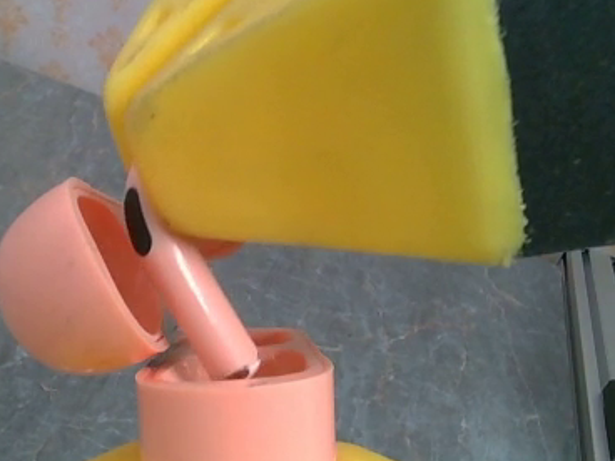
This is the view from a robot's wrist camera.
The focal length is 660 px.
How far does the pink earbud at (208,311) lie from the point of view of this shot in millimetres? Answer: roughly 69 millimeters
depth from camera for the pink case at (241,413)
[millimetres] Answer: roughly 60 millimeters
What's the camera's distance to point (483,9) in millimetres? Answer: roughly 56 millimeters
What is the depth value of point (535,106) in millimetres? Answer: roughly 62 millimeters
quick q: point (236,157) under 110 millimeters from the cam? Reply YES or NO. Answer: YES
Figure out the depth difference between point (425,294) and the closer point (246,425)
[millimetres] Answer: roughly 478 millimeters
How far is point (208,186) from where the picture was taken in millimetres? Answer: roughly 66 millimeters
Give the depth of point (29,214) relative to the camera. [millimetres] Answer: roughly 64 millimeters
